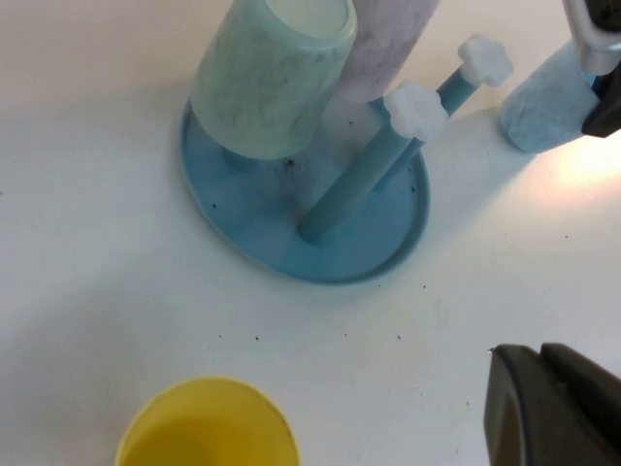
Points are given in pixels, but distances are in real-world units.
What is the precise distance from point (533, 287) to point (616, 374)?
9.2 cm

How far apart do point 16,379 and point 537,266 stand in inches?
15.01

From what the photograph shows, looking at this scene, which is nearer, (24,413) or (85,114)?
(24,413)

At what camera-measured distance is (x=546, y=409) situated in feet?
0.28

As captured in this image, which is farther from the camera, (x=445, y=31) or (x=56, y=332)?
(x=445, y=31)

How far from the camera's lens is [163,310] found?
36.7 centimetres

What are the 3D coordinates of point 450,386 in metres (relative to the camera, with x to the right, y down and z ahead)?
(0.099, 0.101, 0.406)

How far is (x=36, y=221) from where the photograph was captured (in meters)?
0.37

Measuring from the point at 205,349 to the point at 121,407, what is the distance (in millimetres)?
57

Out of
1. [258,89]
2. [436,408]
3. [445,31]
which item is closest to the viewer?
[258,89]

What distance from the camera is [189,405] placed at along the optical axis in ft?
0.95

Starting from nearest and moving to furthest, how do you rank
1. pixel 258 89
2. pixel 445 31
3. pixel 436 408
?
pixel 258 89, pixel 436 408, pixel 445 31

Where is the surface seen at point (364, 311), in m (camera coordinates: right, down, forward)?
(0.040, 0.049, 0.407)

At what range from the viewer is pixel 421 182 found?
46.9 cm

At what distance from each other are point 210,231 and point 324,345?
0.357 feet

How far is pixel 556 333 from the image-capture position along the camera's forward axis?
456mm

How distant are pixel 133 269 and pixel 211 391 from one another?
0.423ft

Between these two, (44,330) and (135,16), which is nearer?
(44,330)

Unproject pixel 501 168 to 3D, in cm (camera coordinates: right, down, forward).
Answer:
(16.7, -6.2, 50.7)

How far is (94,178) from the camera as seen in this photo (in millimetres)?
389

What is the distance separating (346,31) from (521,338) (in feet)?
0.89

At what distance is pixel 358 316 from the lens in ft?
1.33

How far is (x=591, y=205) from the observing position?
0.53 m
